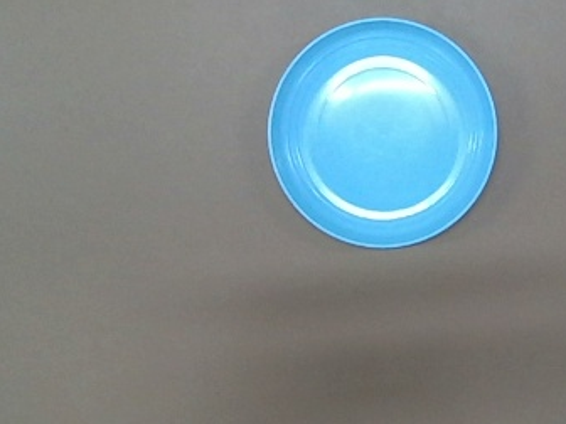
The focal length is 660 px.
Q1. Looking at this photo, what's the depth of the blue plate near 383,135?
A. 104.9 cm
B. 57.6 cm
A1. B

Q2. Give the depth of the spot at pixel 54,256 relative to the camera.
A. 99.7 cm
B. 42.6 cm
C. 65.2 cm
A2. C

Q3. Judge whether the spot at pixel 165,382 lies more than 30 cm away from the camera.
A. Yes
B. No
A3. A

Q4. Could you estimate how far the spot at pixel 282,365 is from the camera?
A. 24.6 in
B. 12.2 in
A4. A

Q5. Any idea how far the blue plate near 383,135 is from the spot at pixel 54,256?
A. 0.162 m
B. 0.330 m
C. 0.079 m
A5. B

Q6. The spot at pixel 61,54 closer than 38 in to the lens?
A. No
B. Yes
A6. B

